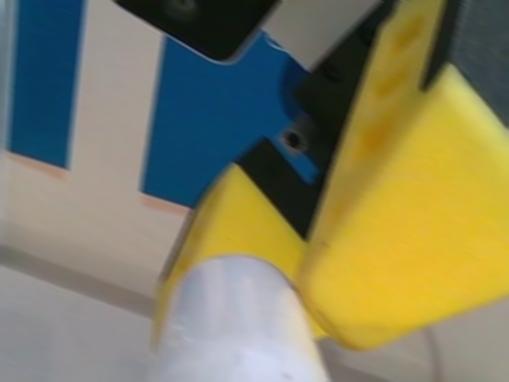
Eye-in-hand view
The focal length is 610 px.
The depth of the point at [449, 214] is 3.3 in.
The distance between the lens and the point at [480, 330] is 27.5 in.
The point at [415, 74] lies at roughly 3.7 in from the camera.
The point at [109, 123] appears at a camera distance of 30.7 in.
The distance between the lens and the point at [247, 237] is 6.4 in.
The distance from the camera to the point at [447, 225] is 3.3 in.
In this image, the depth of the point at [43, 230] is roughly 33.4 in.
